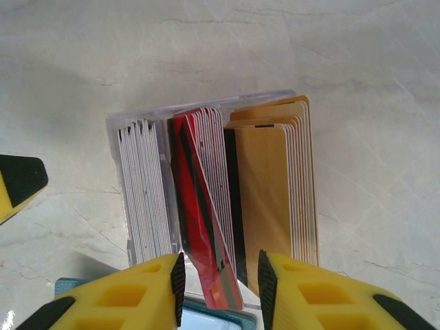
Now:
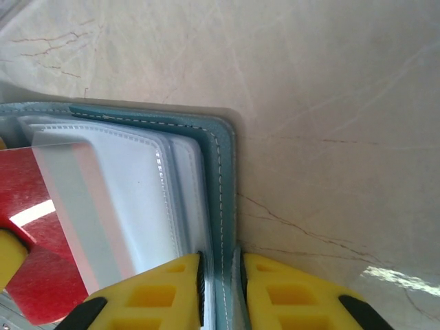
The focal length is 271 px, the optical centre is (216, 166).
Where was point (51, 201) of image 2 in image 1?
out of view
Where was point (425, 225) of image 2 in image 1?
out of view
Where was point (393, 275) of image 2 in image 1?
out of view
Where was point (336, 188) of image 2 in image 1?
out of view
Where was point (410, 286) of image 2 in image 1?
out of view
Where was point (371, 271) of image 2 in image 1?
out of view
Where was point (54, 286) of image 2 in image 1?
out of view
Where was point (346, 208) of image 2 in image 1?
out of view
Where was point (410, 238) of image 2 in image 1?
out of view
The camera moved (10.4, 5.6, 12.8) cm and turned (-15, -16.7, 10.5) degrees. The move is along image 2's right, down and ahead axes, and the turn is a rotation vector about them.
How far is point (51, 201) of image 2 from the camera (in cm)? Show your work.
Match in image 1: out of view, so can't triangulate
Estimated depth ≈ 9.8 cm
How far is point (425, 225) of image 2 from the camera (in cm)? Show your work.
Match in image 1: out of view, so can't triangulate
Estimated depth ≈ 6.1 cm
